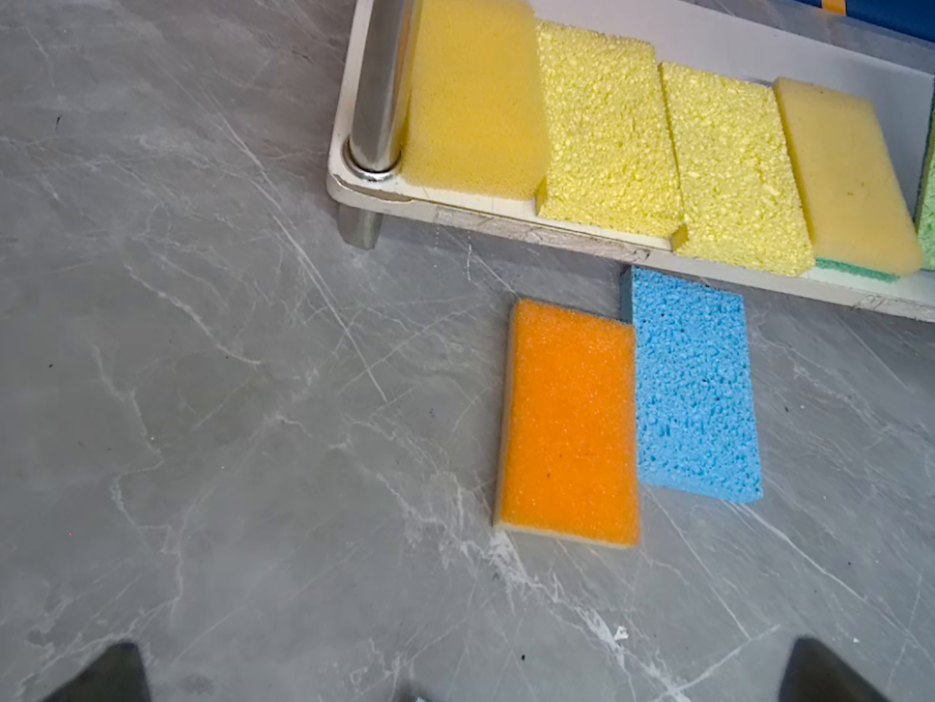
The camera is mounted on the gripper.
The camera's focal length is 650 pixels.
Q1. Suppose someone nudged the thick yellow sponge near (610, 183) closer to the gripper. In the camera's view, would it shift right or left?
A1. left

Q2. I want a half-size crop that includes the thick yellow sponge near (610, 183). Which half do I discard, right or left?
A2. left

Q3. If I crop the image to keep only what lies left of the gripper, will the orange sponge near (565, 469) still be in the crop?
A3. no

